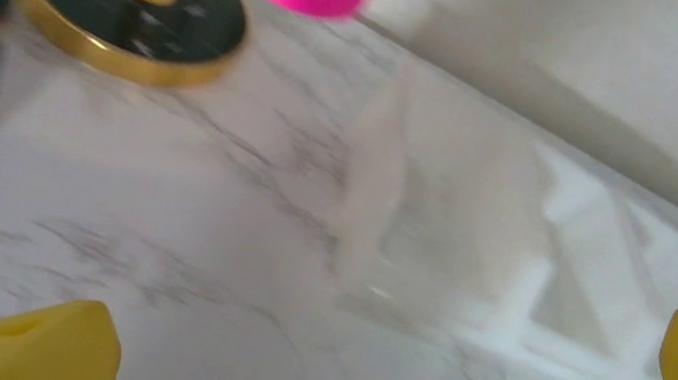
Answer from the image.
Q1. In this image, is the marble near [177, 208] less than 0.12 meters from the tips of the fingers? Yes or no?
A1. no

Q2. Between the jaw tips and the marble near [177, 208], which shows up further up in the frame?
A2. the marble near [177, 208]

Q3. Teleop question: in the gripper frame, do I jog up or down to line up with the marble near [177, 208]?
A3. down

